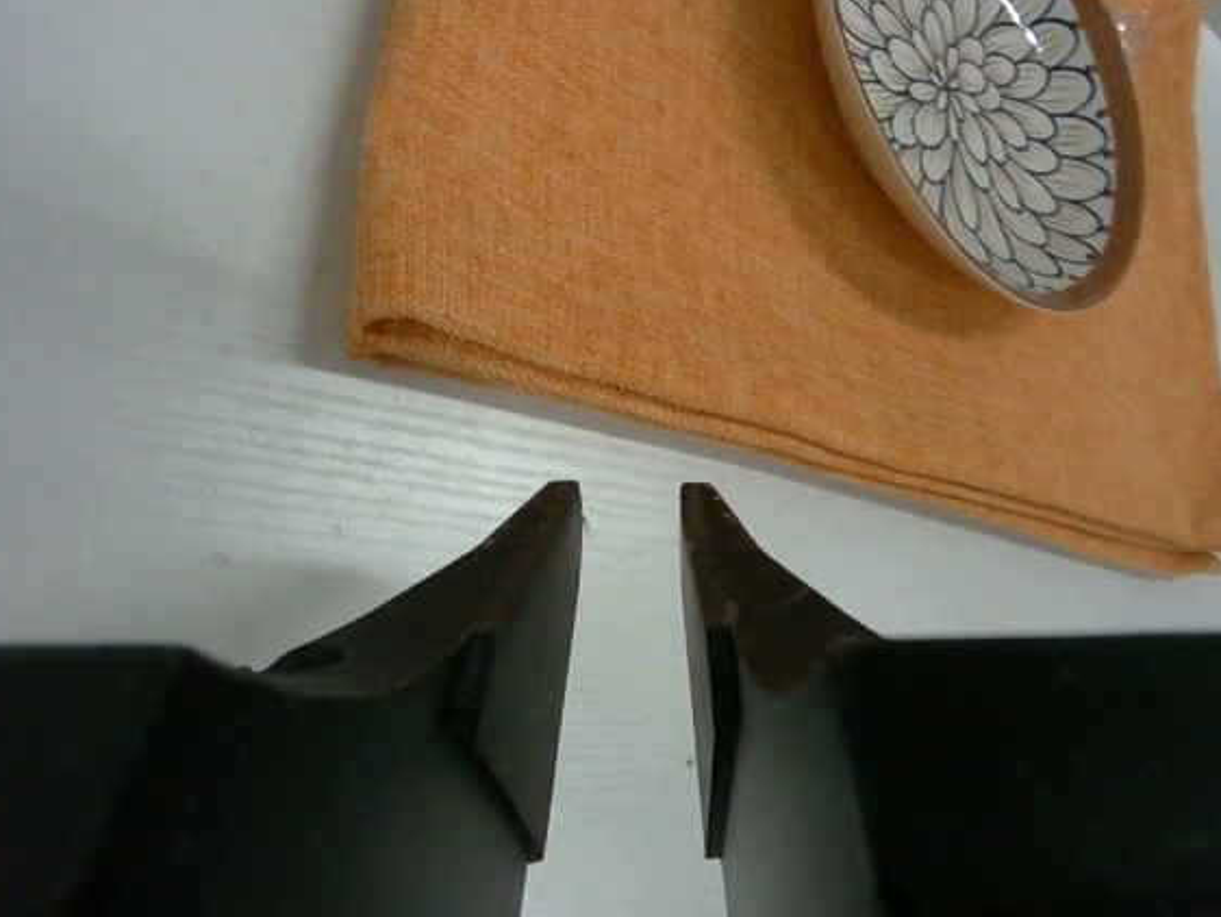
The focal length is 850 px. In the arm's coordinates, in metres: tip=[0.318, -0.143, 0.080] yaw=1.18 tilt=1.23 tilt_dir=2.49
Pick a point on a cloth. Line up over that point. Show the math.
Cloth: pixel (622, 211)
Going straight down, the gripper lands at: (476, 537)
Offset right in the picture: about 0.033 m
Offset up in the picture: about 0.091 m
Picture right, in the arm's axes = (cos(yaw), sin(yaw)) = (cos(1.18), sin(1.18)) = (0.381, 0.925)
Picture up, in the arm's axes = (-sin(yaw), cos(yaw)) = (-0.925, 0.381)
Move = offset right * picture right + offset up * picture up = 0.033 * (0.381, 0.925) + 0.091 * (-0.925, 0.381) = (-0.072, 0.065) m
Goal = tip + move = (0.318, -0.143) + (-0.072, 0.065) = (0.246, -0.078) m
Length of the move = sqrt((-0.072)^2 + 0.065^2) = 0.097 m
Lined up before moving (within 0.02 m)? 0.097 >= 0.02, so no
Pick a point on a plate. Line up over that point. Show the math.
Plate: pixel (976, 64)
Going straight down, the gripper lands at: (476, 537)
Offset right in the picture: about 0.207 m
Offset up in the picture: about 0.212 m
Picture right, in the arm's axes = (cos(yaw), sin(yaw)) = (cos(1.18), sin(1.18)) = (0.381, 0.925)
Picture up, in the arm's axes = (-sin(yaw), cos(yaw)) = (-0.925, 0.381)
Move = offset right * picture right + offset up * picture up = 0.207 * (0.381, 0.925) + 0.212 * (-0.925, 0.381) = (-0.117, 0.272) m
Goal = tip + move = (0.318, -0.143) + (-0.117, 0.272) = (0.201, 0.129) m
Length of the move = sqrt((-0.117)^2 + 0.272^2) = 0.296 m
Lined up before moving (within 0.02 m)? 0.296 >= 0.02, so no
